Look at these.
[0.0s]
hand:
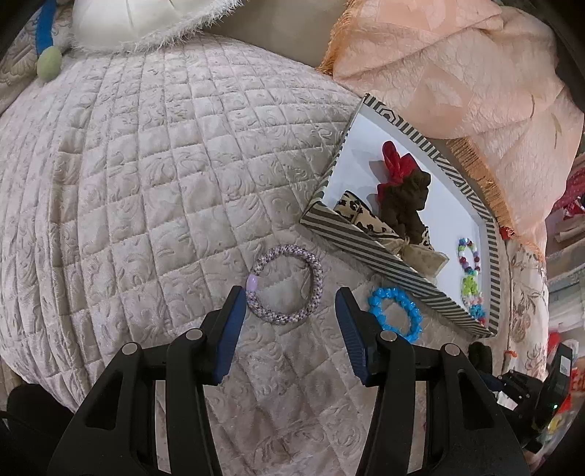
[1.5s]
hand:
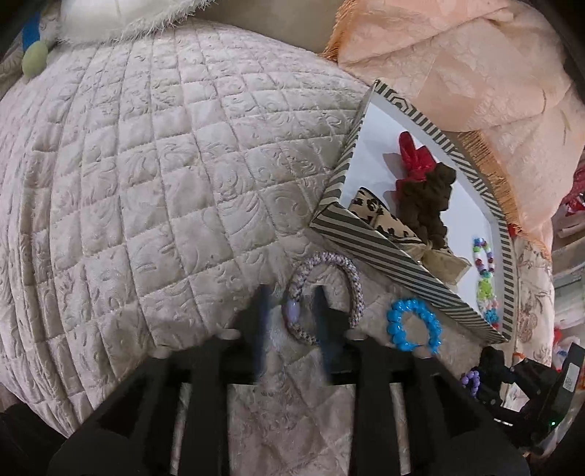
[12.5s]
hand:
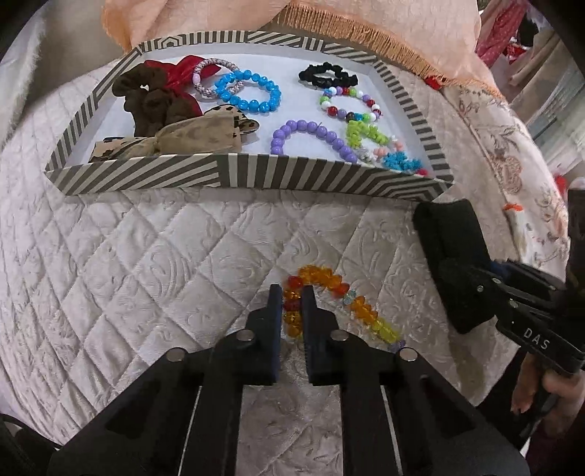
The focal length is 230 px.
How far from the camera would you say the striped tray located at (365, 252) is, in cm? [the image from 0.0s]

17.4

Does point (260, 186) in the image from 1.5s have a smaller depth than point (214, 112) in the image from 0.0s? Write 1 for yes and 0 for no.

1

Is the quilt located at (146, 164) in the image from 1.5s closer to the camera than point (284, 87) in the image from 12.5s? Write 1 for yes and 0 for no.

1

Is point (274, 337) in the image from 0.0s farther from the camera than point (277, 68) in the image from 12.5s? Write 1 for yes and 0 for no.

0

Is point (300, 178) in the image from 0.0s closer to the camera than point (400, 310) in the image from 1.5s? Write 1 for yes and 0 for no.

0

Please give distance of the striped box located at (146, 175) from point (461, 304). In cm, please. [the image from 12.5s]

23.3

